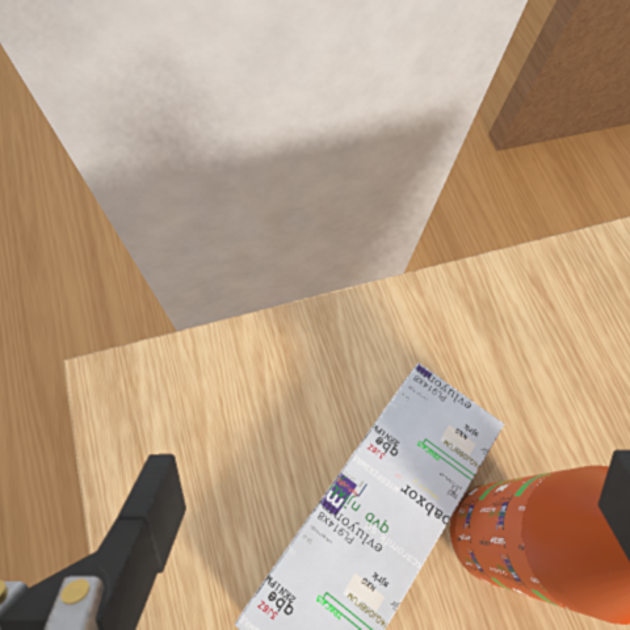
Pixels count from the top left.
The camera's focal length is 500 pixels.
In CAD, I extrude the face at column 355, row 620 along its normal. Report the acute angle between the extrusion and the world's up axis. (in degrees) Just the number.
0

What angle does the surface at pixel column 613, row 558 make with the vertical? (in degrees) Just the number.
27

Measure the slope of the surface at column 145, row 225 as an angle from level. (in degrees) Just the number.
90

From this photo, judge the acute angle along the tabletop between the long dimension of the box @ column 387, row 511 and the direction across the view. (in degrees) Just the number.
53

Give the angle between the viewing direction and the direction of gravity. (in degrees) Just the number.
22

